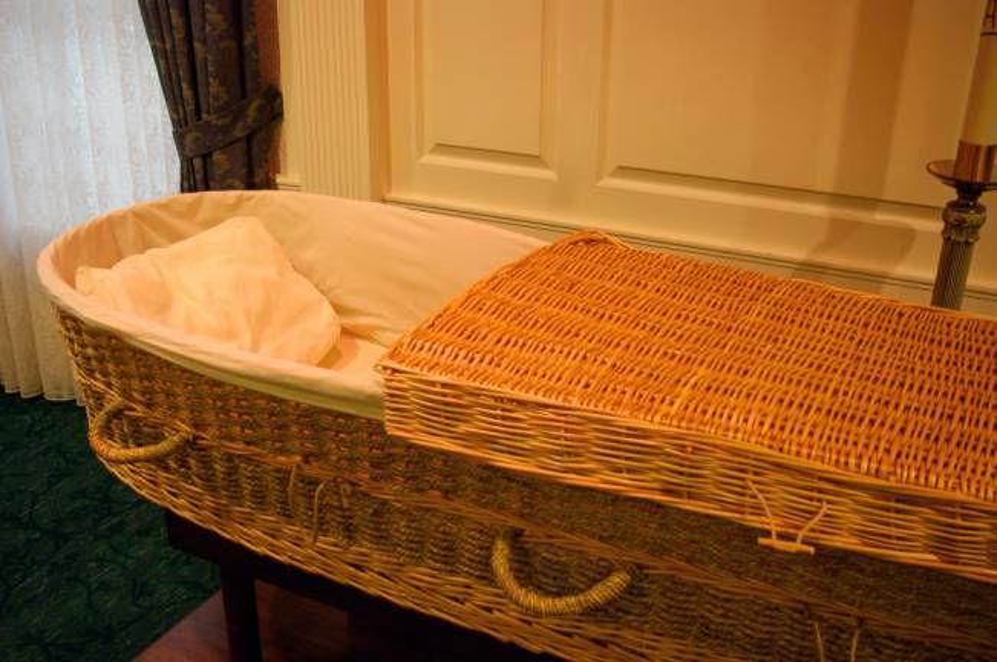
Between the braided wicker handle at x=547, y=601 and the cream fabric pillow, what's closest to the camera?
The braided wicker handle
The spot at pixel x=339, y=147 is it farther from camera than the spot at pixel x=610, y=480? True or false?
True
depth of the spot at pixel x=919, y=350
Approximately 1.99 m
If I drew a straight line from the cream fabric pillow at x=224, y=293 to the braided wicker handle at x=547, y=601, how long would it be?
Approximately 0.95 m
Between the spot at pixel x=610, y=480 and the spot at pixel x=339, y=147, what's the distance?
Approximately 1.49 m
